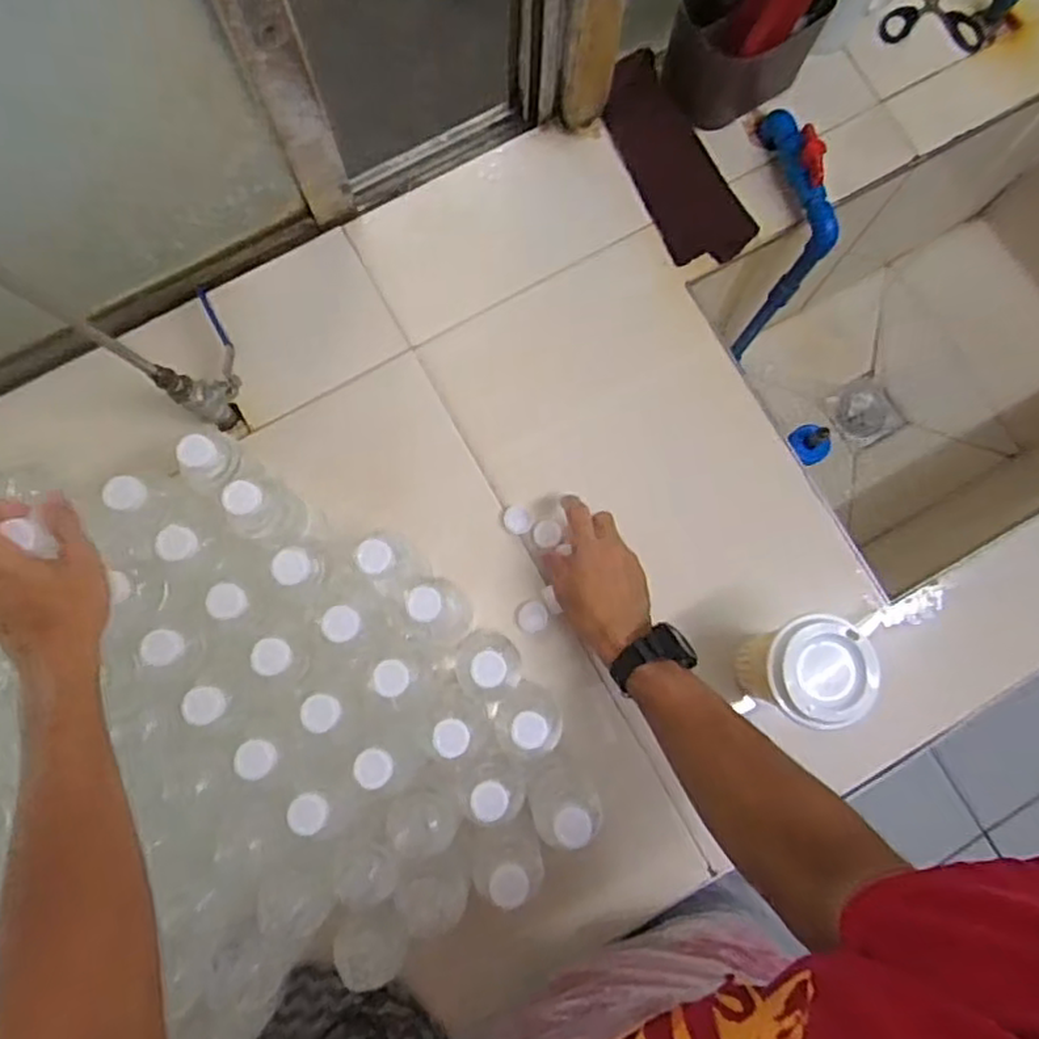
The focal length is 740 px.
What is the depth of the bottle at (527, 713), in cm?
62.4
